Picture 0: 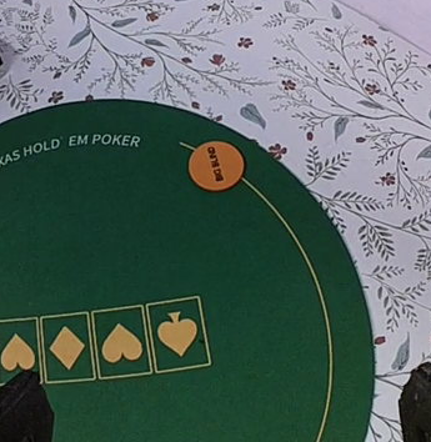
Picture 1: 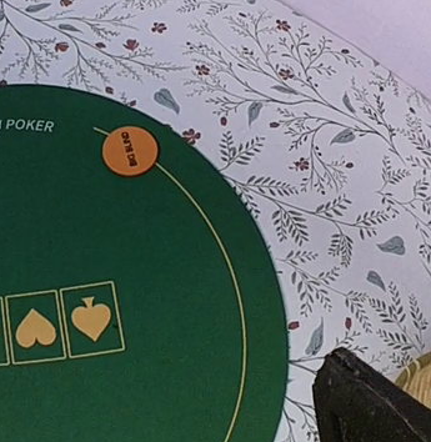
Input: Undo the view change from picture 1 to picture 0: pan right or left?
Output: Right
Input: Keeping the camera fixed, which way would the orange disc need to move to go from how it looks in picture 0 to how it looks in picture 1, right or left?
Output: Left
